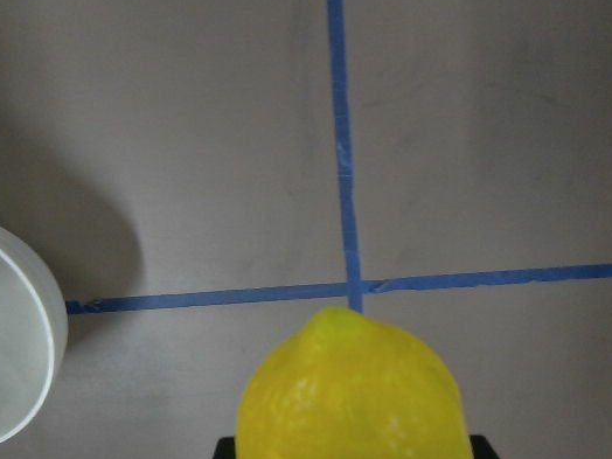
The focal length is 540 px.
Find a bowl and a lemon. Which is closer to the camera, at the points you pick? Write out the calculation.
Bowl: pixel (0, 311), depth: about 37.7 cm
Lemon: pixel (353, 451), depth: about 11.8 cm
Depths: 11.8 < 37.7
Answer: lemon
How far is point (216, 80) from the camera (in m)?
0.34
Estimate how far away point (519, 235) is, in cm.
36.2
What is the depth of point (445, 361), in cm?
38.7
